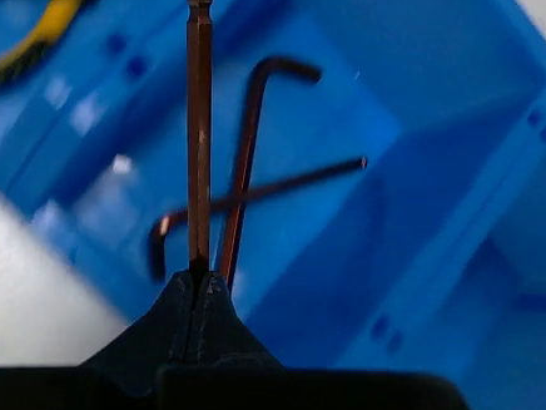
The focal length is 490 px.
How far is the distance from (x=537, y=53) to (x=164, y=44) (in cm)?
19.1

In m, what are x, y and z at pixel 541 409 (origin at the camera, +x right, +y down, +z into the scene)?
(0.157, 0.121, 0.301)

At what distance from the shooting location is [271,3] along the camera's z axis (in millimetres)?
314

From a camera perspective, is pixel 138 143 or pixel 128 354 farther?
pixel 138 143

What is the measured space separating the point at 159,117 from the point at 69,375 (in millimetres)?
264

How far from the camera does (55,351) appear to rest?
0.816ft

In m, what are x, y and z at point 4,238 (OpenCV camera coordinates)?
(-0.142, 0.018, 0.244)

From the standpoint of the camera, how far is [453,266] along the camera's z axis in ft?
0.741

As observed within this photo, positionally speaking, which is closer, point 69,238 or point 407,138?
point 69,238

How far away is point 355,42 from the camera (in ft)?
1.085

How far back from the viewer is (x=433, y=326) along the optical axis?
1.166 feet

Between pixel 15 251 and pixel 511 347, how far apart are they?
0.326m

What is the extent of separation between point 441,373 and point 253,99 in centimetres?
22.9

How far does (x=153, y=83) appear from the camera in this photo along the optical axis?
7.68 inches

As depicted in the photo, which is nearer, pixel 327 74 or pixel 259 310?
pixel 259 310

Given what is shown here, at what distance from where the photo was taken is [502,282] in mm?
385

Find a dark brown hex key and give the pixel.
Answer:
(199, 126)

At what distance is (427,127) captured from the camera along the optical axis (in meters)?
0.340
